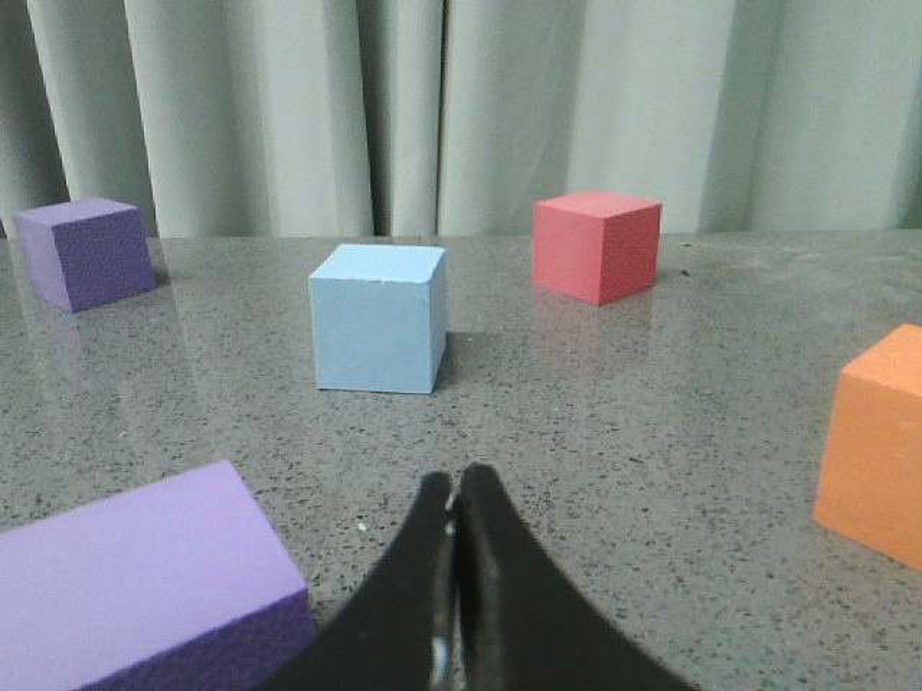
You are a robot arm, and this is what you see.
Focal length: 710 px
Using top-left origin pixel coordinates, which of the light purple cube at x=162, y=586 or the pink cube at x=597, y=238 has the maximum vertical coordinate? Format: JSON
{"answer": "the light purple cube"}

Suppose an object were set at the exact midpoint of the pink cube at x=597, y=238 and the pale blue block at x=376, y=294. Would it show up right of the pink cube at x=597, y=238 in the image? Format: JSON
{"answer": "no"}

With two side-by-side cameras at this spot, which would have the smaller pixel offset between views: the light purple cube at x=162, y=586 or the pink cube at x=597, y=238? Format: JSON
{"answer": "the pink cube"}

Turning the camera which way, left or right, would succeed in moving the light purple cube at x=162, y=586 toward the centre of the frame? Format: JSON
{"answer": "left"}

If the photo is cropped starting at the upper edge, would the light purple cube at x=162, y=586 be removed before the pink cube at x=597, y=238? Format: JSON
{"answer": "no"}

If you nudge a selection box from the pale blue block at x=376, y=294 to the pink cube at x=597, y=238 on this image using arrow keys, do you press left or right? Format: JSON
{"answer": "right"}

